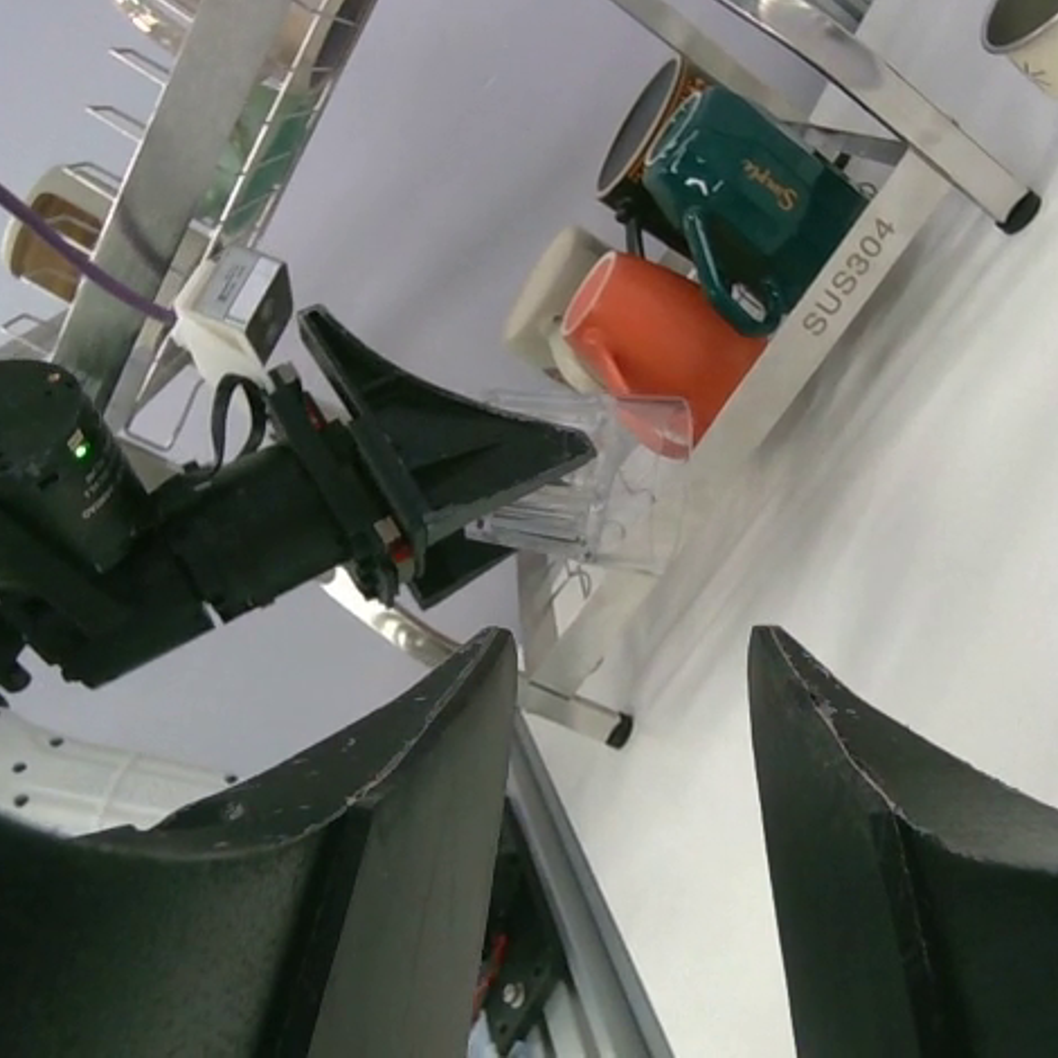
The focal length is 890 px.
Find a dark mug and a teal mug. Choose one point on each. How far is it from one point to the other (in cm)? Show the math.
Dark mug: at (669, 91), depth ≈ 52.0 cm
Teal mug: at (759, 203), depth ≈ 46.0 cm
Difference in the image plane ≈ 10.0 cm
Depth difference = 52.0 - 46.0 = 6.0 cm
Distance = √(difference in the image plane² + depth difference²) = √(10.0² + 6.0²) = 11.7 cm
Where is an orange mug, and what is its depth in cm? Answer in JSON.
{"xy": [640, 325], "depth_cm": 49.0}
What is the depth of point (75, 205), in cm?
45.2
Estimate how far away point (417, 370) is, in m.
0.783
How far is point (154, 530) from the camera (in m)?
0.312
